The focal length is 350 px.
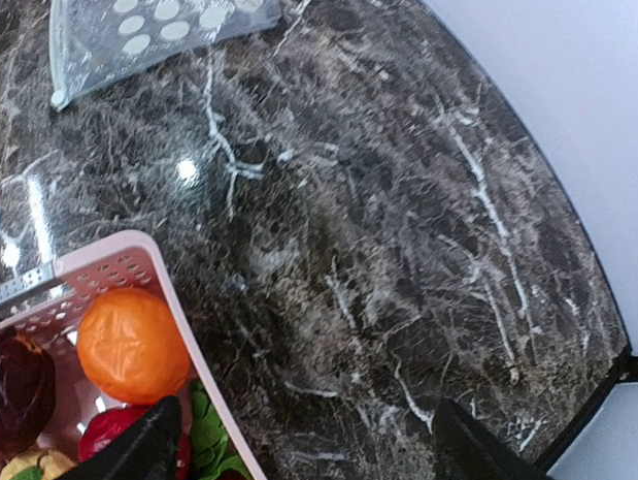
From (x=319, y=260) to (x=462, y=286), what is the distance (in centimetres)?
13.7

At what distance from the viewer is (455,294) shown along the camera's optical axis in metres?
0.305

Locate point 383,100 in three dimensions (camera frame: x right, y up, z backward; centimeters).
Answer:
(7.1, 15.0, -35.7)

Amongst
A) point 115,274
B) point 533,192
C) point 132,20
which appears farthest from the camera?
point 533,192

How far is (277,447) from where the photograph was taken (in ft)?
0.767

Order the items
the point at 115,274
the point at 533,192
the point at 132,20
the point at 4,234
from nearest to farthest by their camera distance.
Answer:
1. the point at 115,274
2. the point at 4,234
3. the point at 132,20
4. the point at 533,192

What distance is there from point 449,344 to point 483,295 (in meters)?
0.061

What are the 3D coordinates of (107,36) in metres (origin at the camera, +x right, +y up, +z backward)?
(-0.225, 0.219, -0.289)

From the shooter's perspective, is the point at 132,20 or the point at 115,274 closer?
the point at 115,274

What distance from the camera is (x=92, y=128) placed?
278 millimetres

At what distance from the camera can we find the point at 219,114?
0.309 meters

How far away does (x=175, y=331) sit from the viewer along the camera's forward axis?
20.2 centimetres

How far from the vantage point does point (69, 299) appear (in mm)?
194

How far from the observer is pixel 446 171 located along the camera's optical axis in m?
0.345

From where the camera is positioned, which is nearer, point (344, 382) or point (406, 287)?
point (344, 382)

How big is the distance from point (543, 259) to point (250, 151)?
332 mm

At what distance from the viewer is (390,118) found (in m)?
0.351

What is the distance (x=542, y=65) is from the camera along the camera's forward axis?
1.187ft

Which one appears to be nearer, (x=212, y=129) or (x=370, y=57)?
(x=212, y=129)

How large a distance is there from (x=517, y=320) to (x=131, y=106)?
43.7cm

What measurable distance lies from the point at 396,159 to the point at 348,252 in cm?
11.0

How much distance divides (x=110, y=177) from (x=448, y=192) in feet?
1.049

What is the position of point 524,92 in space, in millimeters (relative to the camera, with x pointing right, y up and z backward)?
(287, 204, -407)
